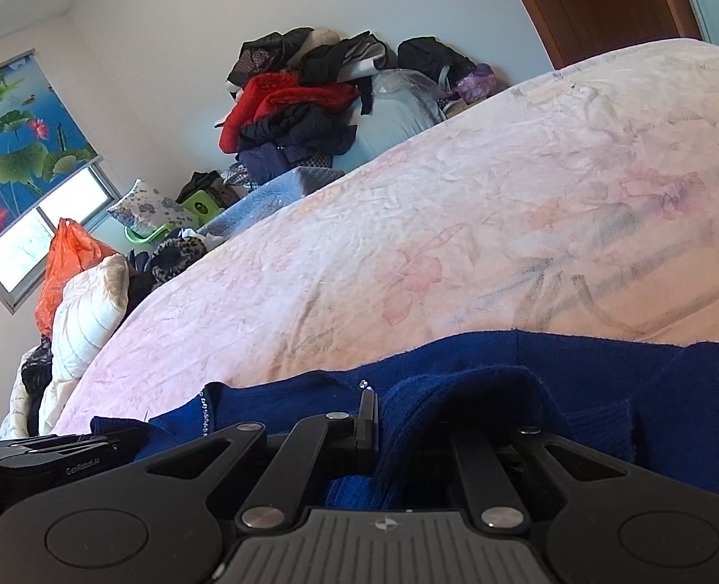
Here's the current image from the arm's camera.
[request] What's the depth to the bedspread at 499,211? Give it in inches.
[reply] 12.1
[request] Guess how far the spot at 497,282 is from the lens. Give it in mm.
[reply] 248
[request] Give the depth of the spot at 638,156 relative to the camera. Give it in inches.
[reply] 9.7
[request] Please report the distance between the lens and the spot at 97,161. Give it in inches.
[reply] 92.2
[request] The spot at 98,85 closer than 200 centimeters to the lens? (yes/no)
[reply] No.
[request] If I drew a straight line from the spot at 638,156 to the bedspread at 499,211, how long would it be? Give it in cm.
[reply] 12.5
